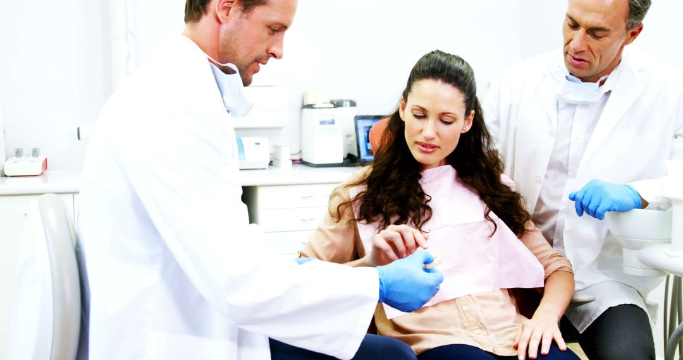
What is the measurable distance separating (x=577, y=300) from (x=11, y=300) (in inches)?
86.1

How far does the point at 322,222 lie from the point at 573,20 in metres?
0.86

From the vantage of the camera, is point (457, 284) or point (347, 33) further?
point (347, 33)

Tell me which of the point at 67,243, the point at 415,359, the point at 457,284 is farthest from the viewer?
the point at 457,284

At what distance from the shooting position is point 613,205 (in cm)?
145

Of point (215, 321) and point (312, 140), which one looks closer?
point (215, 321)

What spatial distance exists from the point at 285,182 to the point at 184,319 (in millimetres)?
1701

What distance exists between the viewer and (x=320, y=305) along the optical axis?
110 centimetres

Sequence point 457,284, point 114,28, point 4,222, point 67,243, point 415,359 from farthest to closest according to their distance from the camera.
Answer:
point 114,28 → point 4,222 → point 457,284 → point 415,359 → point 67,243

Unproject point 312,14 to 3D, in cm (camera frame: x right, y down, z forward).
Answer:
(-16, -91, 341)

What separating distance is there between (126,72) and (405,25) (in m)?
1.54

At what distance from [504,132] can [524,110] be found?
10 cm

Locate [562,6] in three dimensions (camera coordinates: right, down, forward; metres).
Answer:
(1.17, -0.92, 3.28)

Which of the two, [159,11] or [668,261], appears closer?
[668,261]

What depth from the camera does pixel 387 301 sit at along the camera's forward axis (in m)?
1.20

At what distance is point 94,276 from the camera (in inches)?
41.2

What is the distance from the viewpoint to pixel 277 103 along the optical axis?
3223mm

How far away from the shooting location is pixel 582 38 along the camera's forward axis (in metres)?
1.64

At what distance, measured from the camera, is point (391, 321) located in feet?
4.86

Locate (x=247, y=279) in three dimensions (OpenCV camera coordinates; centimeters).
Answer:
(-16, 17, 103)

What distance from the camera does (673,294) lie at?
175 cm

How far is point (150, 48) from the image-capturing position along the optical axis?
3184mm

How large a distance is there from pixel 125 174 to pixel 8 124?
2.38 m
